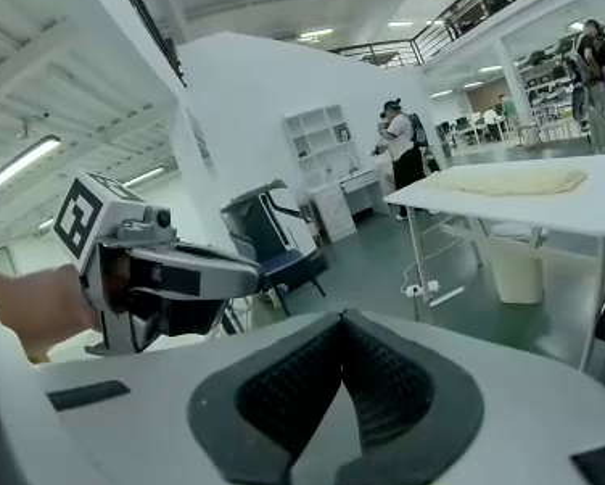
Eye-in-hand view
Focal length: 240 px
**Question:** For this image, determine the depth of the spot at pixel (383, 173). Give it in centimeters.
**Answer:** It's 385.6 cm away.

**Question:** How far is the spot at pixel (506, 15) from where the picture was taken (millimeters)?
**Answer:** 2330 mm.

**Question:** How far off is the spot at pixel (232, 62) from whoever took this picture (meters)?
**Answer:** I'd say 3.130 m.

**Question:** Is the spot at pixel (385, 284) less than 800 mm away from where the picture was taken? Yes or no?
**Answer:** no

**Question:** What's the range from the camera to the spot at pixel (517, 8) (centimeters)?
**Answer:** The camera is 205.4 cm from the spot at pixel (517, 8).

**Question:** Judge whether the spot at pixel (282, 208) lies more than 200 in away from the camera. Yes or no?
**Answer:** no

